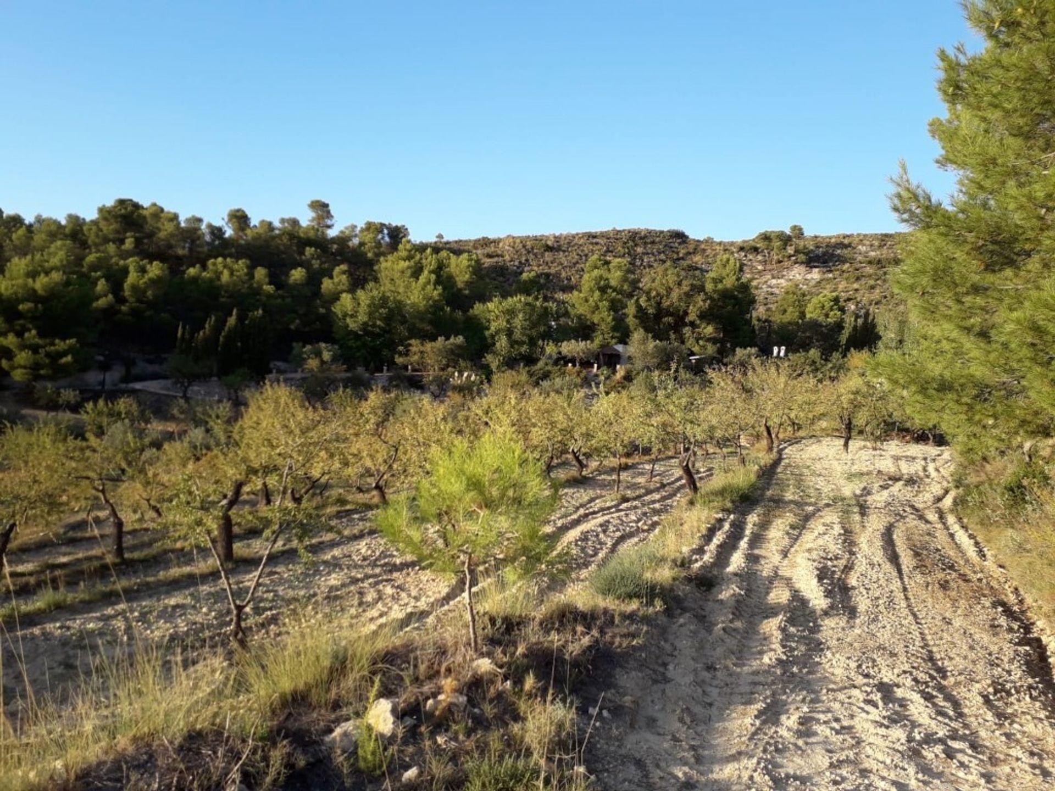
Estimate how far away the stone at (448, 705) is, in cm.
455.9
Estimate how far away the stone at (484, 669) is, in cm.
510.2
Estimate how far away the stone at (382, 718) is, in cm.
415.6
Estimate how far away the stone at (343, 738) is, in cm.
402.7
